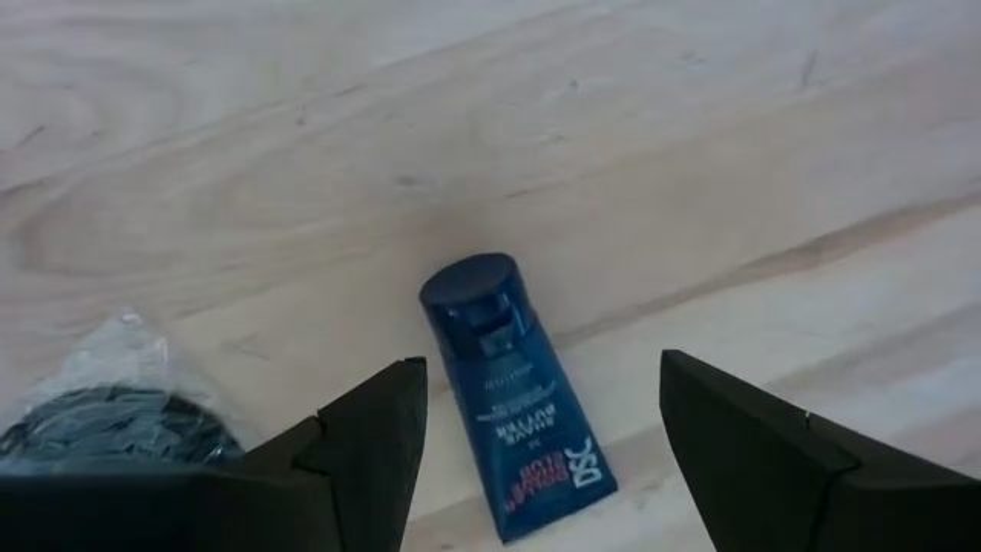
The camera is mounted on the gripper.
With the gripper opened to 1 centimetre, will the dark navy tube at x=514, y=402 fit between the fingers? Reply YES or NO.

NO.

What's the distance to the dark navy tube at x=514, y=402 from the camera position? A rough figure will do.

15 centimetres.

